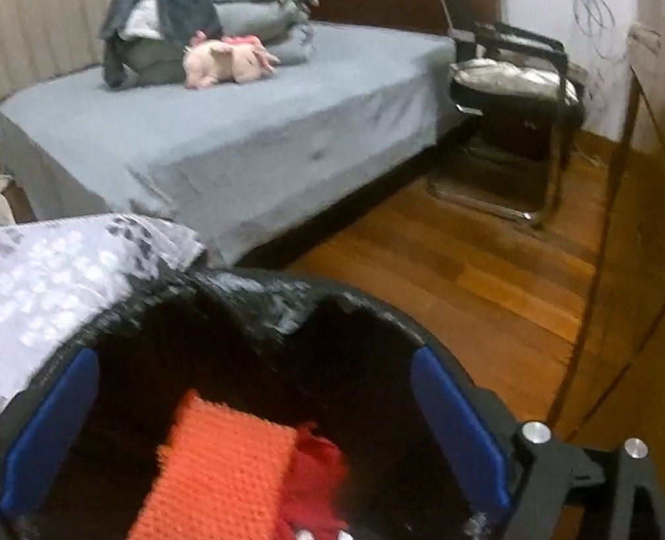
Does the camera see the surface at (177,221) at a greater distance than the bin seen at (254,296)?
yes
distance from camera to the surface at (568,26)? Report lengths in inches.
The surface at (568,26) is at a depth of 60.6 in.
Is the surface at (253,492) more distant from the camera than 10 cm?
yes
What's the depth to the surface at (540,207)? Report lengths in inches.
The surface at (540,207) has a depth from the camera of 56.0 in.
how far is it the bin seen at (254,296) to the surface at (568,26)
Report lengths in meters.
Straight-line distance, the bin seen at (254,296) to the surface at (568,26): 2.162 m.
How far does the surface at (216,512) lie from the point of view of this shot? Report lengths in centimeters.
Relative to the camera, the surface at (216,512) sits at a depth of 25.6 cm.
